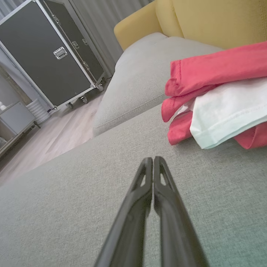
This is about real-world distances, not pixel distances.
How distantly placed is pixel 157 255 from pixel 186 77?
209mm

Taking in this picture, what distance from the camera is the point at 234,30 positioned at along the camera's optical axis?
0.552 meters

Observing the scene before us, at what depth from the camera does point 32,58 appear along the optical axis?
8.119 feet

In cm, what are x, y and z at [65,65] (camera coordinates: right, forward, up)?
(-87.4, 250.8, 87.6)

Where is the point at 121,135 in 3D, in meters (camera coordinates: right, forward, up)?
(-0.024, 0.360, -0.004)

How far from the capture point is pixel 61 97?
271.9 centimetres

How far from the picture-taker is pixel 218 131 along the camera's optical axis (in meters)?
0.175

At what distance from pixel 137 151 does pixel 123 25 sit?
8.745ft

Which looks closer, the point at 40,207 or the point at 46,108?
the point at 40,207

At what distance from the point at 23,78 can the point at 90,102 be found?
5.518 feet

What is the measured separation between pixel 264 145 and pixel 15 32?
2.904 m

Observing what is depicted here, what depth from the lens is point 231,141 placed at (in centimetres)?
19.5

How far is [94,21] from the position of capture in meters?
3.227

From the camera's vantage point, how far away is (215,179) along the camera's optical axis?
0.552ft

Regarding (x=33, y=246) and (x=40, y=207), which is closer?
(x=33, y=246)

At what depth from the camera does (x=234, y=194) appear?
0.148m

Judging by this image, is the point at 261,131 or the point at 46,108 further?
the point at 46,108
